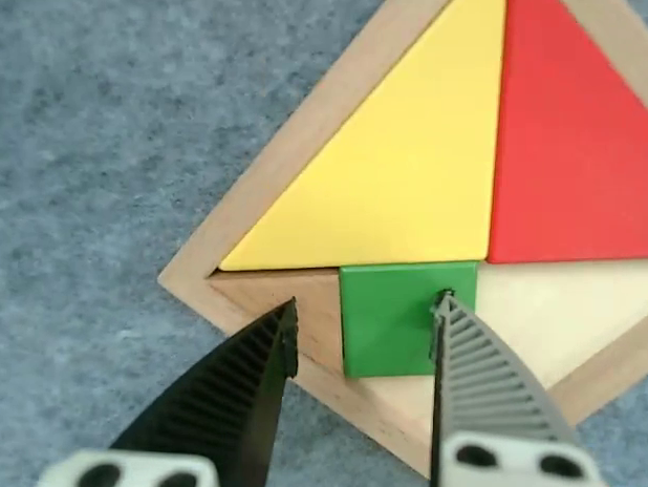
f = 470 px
Question: depth from camera for the point at (x=633, y=386)
In centimeters, please. Leave out the unit.
Answer: 14.3

Question: Pick the nearer of the point at (x=121, y=154) and the point at (x=641, y=390).
Answer: point at (x=121, y=154)

Question: What's the depth to the point at (x=562, y=235)? In centimeters, please. Leave out the unit.
Answer: 11.8

